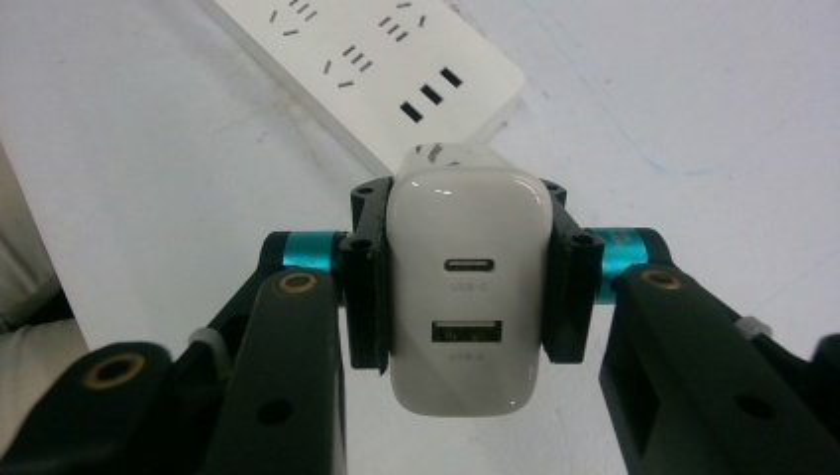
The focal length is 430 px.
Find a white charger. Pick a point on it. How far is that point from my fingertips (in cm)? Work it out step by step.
Where the fingertips would meet: pixel (453, 262), depth ≈ 11.2 cm
White charger: pixel (468, 222), depth ≈ 9.0 cm
Forward = object depth - fingertip depth = 9.0 - 11.2 = -2.2 cm
Right of the fingertips ≈ 0.1 cm
Down from the fingertips ≈ -1.0 cm
Total distance = √(forward² + right² + down²) = √((-2.2)² + 0.1² + (-1.0)²) = 2.4 cm
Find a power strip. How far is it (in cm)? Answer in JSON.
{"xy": [389, 68], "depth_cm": 21.7}
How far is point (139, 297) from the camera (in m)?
0.21
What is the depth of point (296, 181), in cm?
23.3
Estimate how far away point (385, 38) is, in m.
0.22
